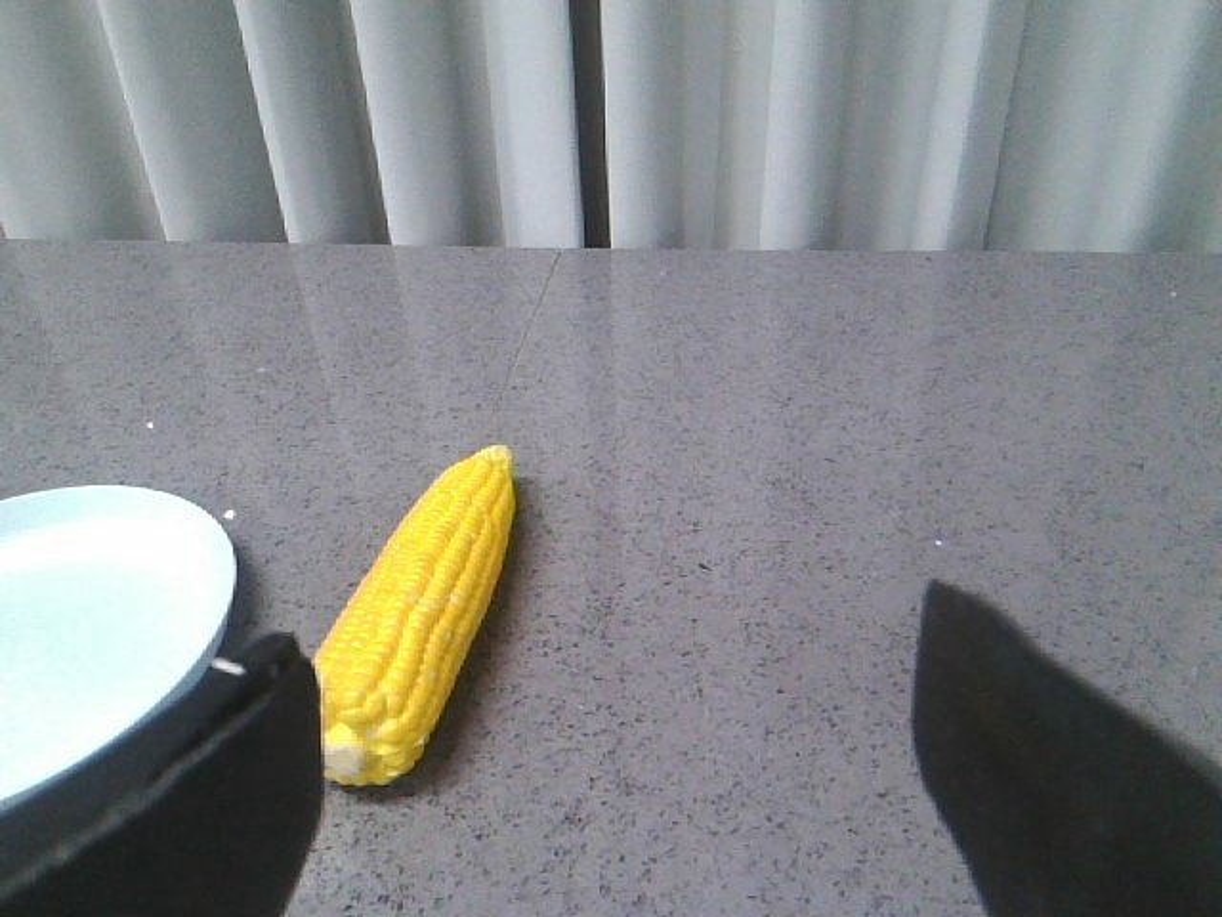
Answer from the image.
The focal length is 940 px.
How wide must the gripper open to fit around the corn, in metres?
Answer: 0.046 meters
